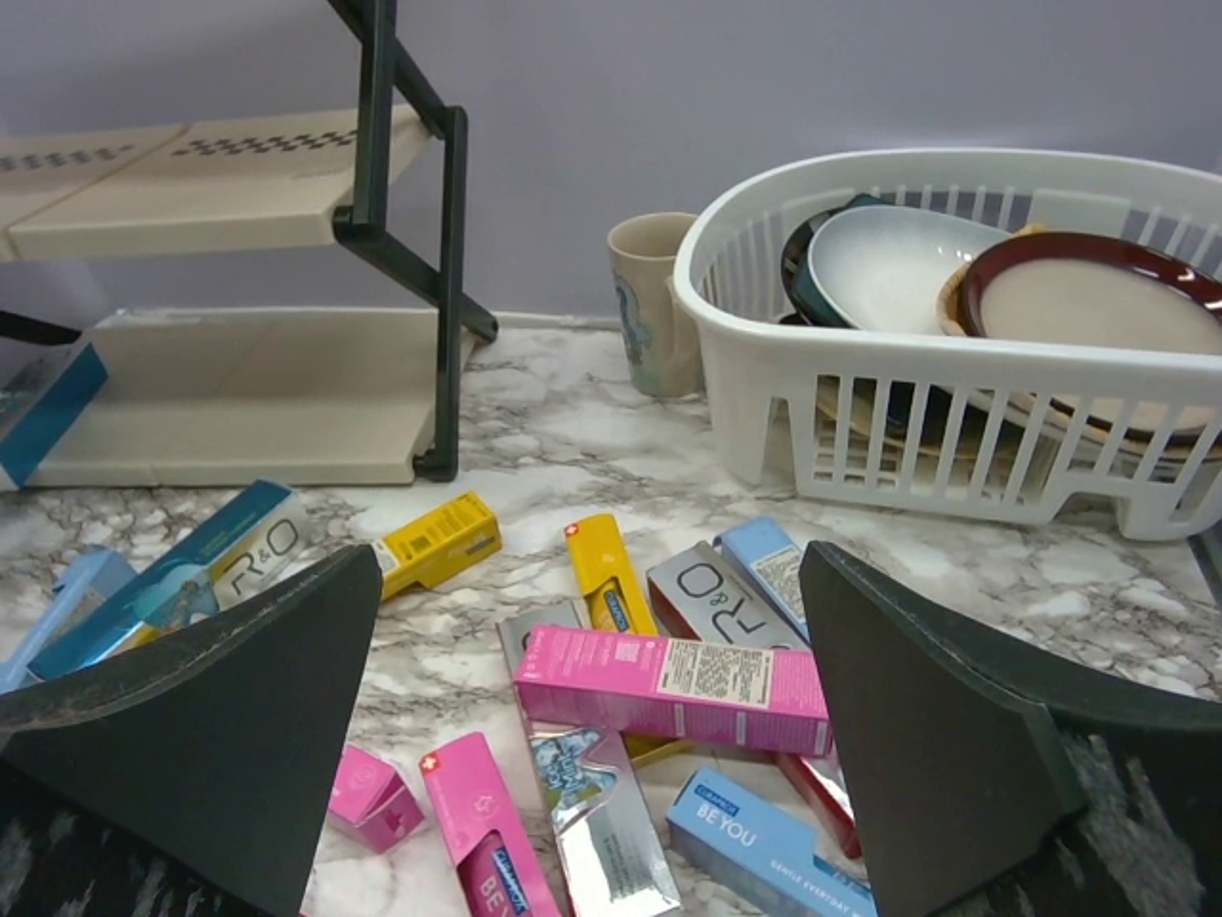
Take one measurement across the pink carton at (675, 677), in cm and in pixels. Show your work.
True size ≈ 4.8 cm
Edges: (669, 736), (680, 640)
Size in pixels = √((680 − 669)² + (736 − 640)²) = 97 px
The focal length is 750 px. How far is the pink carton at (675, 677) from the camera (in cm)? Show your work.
Depth = focal length × true size ÷ size in pixels = 750 × 4.8 ÷ 97 = 37.1 cm
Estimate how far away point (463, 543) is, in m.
0.526
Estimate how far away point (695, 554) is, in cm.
47.5
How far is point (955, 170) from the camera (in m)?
0.642
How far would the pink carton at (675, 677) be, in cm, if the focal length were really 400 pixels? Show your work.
Depth = focal length × true size ÷ size in pixels = 400 × 4.8 ÷ 97 = 19.8 cm
